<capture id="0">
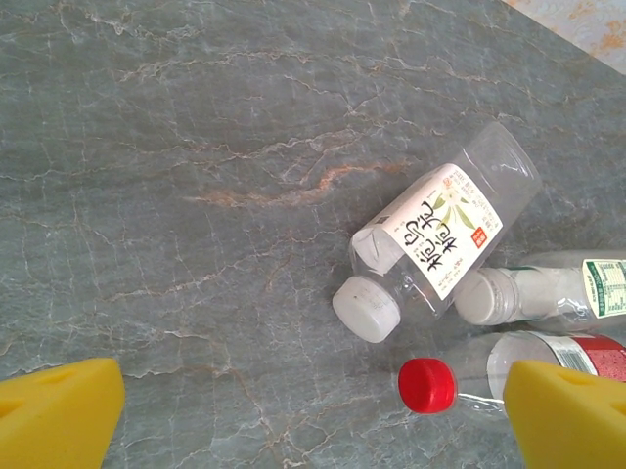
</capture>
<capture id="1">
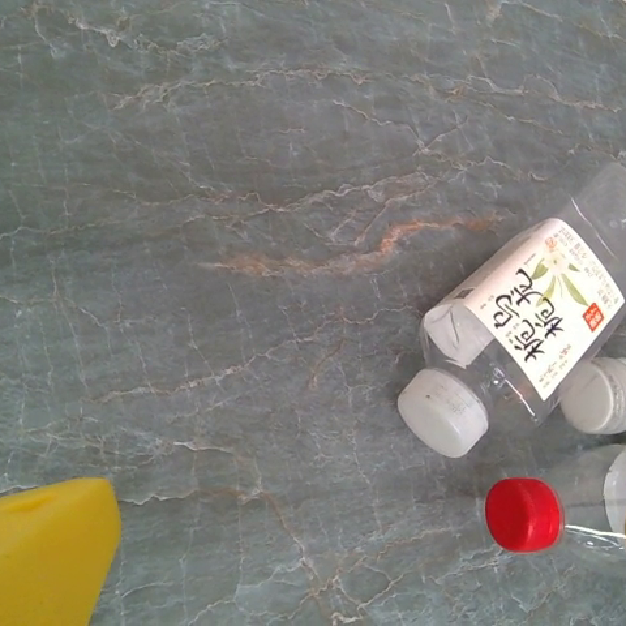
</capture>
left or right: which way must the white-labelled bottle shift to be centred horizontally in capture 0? left
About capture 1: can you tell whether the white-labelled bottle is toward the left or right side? right
